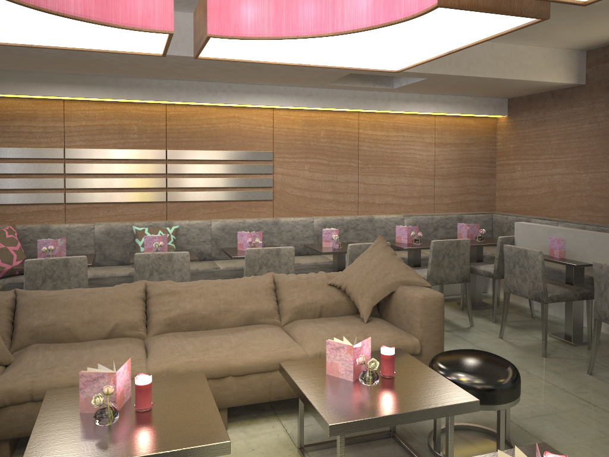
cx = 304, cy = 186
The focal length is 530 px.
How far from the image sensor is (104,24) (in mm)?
2017

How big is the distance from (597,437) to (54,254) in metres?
3.69

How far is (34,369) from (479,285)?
158 inches

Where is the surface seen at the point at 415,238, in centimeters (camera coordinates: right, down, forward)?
(102, 48, 486)

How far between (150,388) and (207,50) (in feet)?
4.94

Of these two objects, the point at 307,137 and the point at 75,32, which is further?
the point at 307,137

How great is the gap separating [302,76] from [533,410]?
10.3ft

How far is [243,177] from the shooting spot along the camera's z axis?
5.35m

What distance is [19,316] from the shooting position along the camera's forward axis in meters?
2.83

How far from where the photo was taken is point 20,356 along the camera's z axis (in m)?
2.66

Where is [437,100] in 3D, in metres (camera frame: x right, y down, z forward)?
(1.48, -0.96, 5.84)

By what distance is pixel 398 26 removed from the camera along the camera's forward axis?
2.07 meters

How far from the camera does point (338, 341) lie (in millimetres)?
2398

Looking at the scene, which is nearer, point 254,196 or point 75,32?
point 75,32

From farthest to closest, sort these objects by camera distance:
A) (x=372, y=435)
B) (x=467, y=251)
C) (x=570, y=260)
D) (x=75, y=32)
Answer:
(x=467, y=251) > (x=570, y=260) > (x=372, y=435) > (x=75, y=32)

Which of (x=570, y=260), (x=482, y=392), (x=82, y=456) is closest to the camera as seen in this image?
(x=82, y=456)

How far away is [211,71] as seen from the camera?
14.7 feet

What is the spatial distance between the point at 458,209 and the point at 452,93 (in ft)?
4.49

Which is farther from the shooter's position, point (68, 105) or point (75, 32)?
point (68, 105)

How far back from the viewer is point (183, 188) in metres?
5.17

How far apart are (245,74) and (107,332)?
8.38ft

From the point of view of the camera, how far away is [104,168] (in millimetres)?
4913

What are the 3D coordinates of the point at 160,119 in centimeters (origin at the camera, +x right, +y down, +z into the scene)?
(-139, -65, 508)
